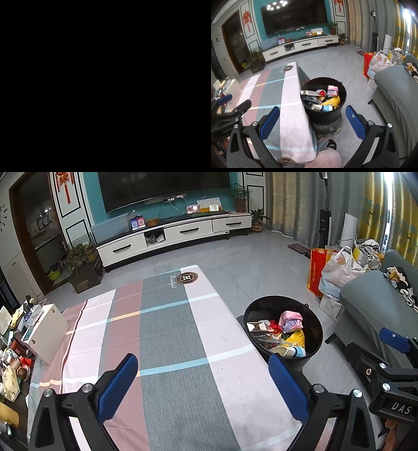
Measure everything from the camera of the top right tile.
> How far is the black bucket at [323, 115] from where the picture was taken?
312mm.
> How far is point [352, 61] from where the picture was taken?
1369mm.
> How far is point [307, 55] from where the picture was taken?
1785mm.
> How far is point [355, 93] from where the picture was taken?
841mm.
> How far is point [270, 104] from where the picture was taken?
368mm.
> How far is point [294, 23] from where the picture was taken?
1577mm.
